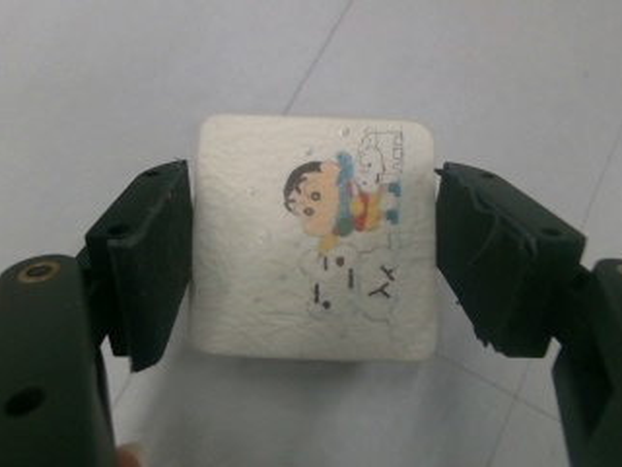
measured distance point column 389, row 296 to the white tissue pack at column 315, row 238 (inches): 0.8
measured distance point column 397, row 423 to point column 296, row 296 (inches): 1.9
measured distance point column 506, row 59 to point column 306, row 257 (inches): 3.8
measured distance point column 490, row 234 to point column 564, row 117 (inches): 2.9
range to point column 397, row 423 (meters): 0.111
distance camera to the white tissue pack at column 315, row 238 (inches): 3.6
